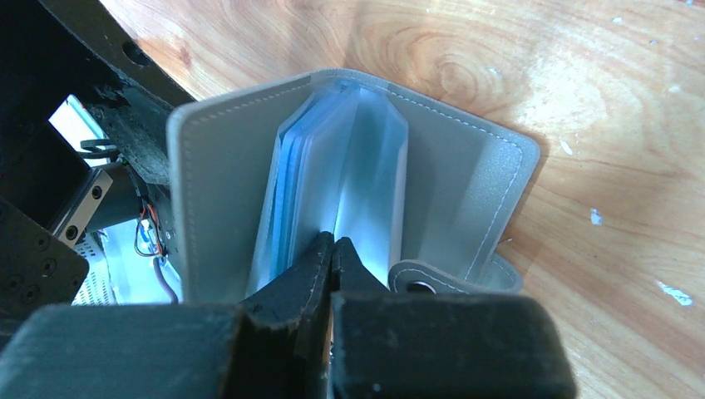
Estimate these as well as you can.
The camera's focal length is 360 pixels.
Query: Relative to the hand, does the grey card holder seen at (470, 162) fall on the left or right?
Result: right
